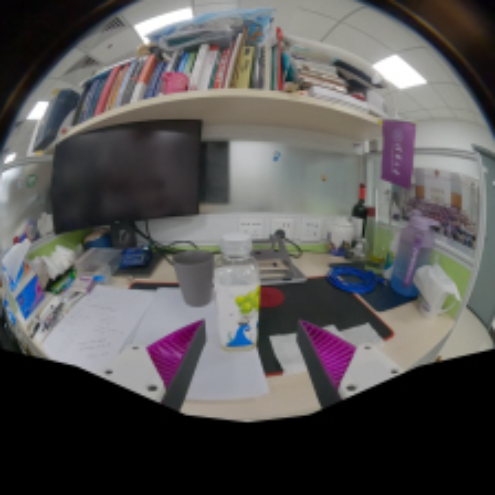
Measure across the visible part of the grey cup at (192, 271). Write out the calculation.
Actual size ≈ 12.0 cm
Opposite edges: (192, 250), (192, 306)
Size in the image = 306 - 250 = 56 px
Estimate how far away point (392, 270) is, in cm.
44.4
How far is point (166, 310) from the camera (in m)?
0.36
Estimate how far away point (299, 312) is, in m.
0.37
